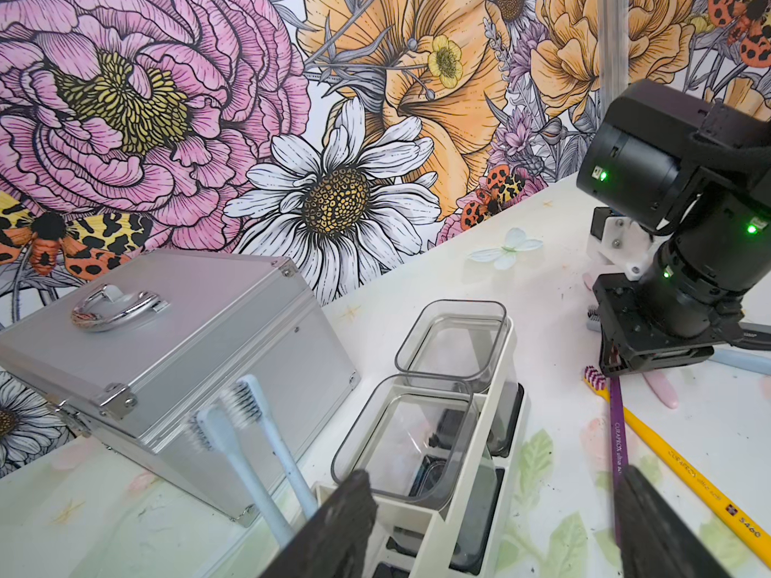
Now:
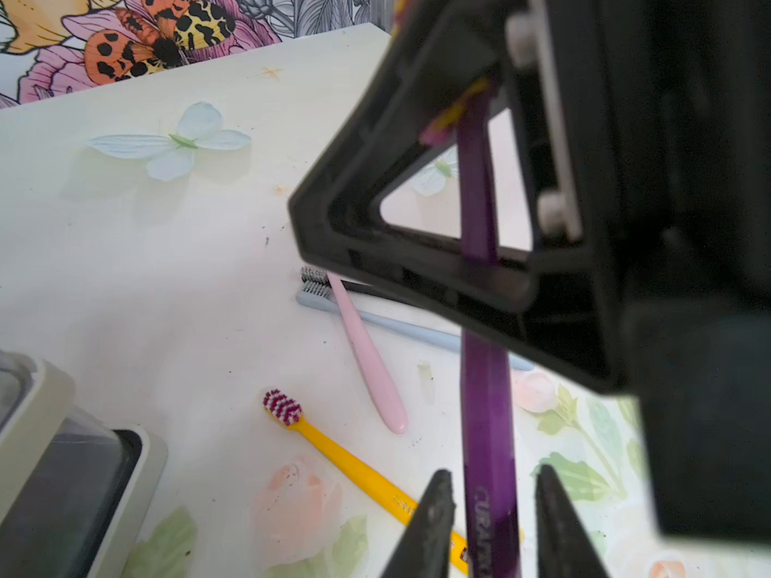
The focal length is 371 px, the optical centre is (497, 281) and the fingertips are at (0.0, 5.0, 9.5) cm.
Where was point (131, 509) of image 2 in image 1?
[522, 422]
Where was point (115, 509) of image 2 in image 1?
[516, 421]
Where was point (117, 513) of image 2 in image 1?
[517, 424]
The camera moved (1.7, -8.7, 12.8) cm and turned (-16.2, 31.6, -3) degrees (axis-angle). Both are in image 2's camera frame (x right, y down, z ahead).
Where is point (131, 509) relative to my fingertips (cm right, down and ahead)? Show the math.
Match in image 1: (522, 422)
Lens distortion: small
Corrected for the turn = (522, 422) rotated by (16.2, -31.6, 3) degrees = (301, 314)
Disparity in y = 314 - 509 = -195 px
Pixels from centre = 314 - 281 = 33 px
Depth = (focal length * move down - pixels from centre * move ahead) / disparity = (371 * (-8.7) - 33 * 12.8) / (-195) = (-3227.7 - 422.4) / (-195) = -3650.1 / (-195) = 18.7 cm
Right of the camera ≈ -18.4 cm
Down from the camera ≈ 10.8 cm
From the fingertips = (right, down, depth) - fingertips = (-18.4, 10.8, 18.7) - (0.0, 5.0, 9.5) = (-18.4, 5.8, 9.2) cm
Would the fingertips close on that exact spot? no
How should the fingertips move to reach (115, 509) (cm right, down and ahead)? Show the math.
Match in image 1: (516, 421)
Lens distortion: small
Corrected for the turn = (516, 421) rotated by (16.2, -31.6, 3) degrees = (294, 314)
Disparity in y = 314 - 509 = -195 px
Pixels from centre = 314 - 281 = 33 px
Depth = (focal length * move down - pixels from centre * move ahead) / disparity = (371 * (-8.7) - 33 * 12.8) / (-195) = (-3227.7 - 422.4) / (-195) = -3650.1 / (-195) = 18.7 cm
Right of the camera ≈ -19.3 cm
Down from the camera ≈ 10.8 cm
From the fingertips = (right, down, depth) - fingertips = (-19.3, 10.8, 18.7) - (0.0, 5.0, 9.5) = (-19.3, 5.8, 9.2) cm
Would the fingertips close on that exact spot? no
